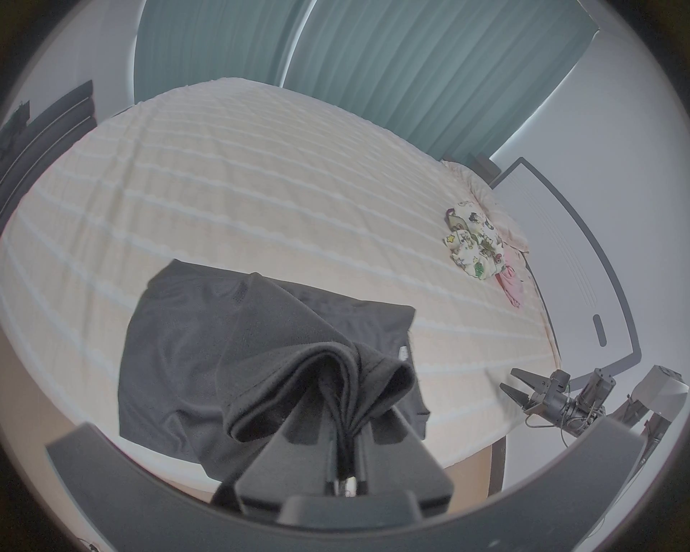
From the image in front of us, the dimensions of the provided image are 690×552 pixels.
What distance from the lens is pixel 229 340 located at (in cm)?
15.2

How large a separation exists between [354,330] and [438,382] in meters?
0.170

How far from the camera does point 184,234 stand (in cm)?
20.1

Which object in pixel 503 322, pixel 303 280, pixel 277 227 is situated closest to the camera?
pixel 303 280

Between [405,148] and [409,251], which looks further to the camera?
[405,148]

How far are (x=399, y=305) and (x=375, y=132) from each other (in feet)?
3.051

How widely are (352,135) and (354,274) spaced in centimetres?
64.8

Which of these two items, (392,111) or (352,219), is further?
(392,111)

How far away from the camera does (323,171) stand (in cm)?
39.8

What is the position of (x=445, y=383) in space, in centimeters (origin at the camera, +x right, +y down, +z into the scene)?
(16.6, 17.5, 25.7)

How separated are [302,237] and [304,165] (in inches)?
8.58

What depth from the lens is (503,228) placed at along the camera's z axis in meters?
0.756

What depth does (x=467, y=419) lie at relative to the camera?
0.775ft

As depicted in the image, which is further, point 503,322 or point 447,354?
point 503,322

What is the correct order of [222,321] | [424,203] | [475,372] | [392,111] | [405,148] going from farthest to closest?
[392,111]
[405,148]
[424,203]
[475,372]
[222,321]

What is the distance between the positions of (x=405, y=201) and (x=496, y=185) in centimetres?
128.2

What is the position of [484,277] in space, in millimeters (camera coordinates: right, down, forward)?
(409, 4, 467)

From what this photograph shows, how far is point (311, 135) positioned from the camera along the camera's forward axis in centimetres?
48.6

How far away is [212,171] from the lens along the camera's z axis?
26.9 cm

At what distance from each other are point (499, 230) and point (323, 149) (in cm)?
90.2

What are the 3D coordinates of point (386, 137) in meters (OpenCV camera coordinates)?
(0.218, -0.729, 0.822)

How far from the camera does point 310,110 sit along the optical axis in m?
0.636

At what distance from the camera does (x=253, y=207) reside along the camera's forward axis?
0.270 m
